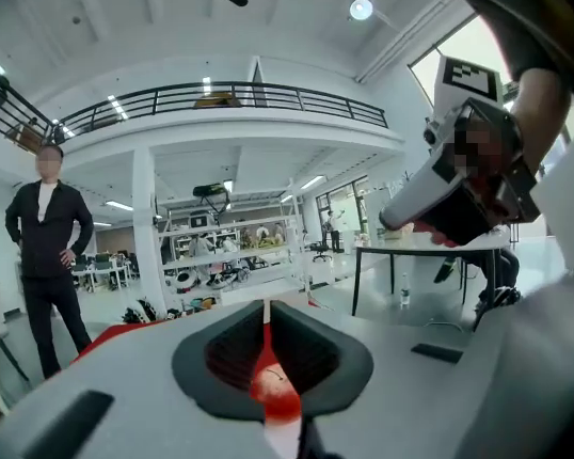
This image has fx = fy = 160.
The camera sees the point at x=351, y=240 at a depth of 5.39 m.
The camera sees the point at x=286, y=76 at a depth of 2.75 m.
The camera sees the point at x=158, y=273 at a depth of 1.61 m.
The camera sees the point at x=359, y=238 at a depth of 5.33 m.
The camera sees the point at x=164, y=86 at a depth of 1.68 m.
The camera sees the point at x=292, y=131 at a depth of 2.28 m.
